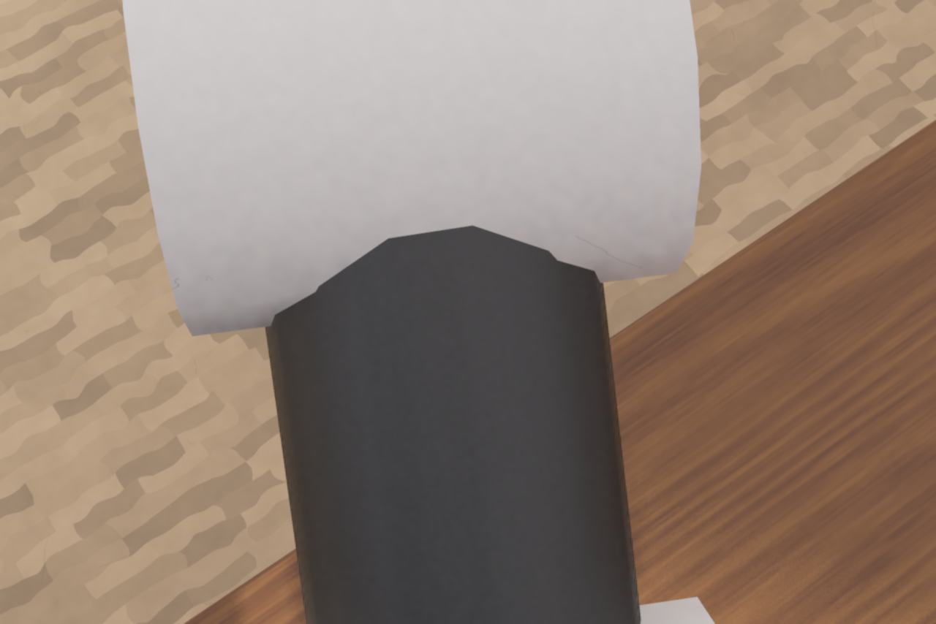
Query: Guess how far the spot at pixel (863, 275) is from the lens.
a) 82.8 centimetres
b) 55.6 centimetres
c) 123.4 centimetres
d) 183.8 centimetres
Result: b)
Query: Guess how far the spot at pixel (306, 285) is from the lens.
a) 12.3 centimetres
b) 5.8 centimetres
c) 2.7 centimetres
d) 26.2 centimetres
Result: d)
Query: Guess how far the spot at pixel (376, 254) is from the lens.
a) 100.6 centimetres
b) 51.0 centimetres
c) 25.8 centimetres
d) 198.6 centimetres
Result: c)
